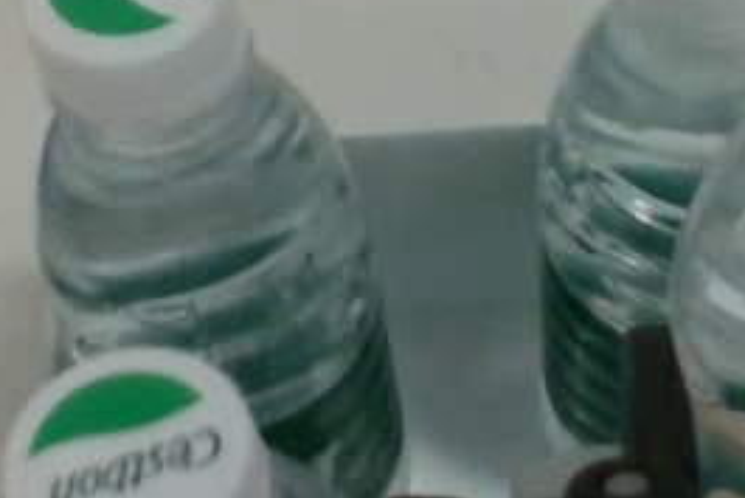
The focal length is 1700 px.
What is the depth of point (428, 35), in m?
0.524
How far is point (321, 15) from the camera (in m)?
0.529
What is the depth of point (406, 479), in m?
0.412
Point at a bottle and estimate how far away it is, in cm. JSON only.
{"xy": [198, 195], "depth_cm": 29.0}
